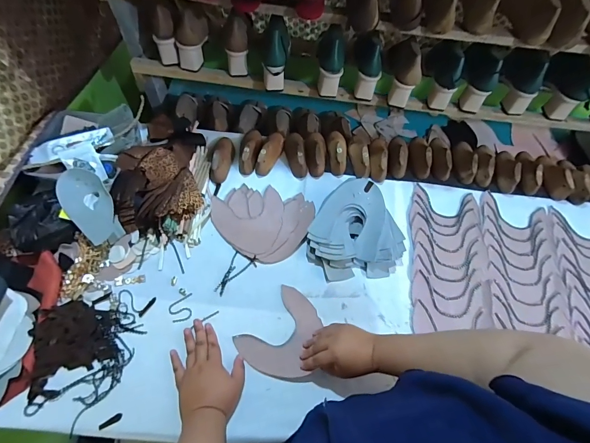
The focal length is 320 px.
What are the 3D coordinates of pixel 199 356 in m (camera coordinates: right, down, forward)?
(-0.170, 0.240, 0.574)

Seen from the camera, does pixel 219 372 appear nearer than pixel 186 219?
Yes

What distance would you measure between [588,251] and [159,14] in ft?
3.747

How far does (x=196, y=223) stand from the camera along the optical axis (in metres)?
0.720

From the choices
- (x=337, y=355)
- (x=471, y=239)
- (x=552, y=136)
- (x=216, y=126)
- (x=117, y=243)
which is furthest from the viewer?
(x=552, y=136)

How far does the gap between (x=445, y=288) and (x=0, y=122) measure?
0.980 meters

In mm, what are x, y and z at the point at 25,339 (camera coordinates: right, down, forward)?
(-482, 212, 580)

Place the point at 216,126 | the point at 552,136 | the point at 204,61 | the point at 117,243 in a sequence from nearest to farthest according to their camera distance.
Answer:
1. the point at 117,243
2. the point at 204,61
3. the point at 216,126
4. the point at 552,136

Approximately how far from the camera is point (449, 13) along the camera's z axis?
23.95 inches

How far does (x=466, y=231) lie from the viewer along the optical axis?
2.534ft

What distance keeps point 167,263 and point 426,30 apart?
72.2 cm

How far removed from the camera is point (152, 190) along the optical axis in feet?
2.256

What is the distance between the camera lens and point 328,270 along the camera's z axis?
0.692m

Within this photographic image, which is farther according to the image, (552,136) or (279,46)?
(552,136)

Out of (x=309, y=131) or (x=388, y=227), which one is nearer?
(x=388, y=227)

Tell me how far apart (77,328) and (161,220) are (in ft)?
0.819

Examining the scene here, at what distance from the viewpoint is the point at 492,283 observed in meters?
0.705

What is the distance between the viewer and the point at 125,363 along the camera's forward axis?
58.4cm

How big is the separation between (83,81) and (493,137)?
4.289 ft

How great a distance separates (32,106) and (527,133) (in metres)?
1.464

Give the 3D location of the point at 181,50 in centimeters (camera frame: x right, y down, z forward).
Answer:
(-27.1, -40.9, 77.5)

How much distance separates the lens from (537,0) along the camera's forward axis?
62.4 centimetres

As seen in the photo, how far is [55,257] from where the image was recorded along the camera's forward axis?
641 mm
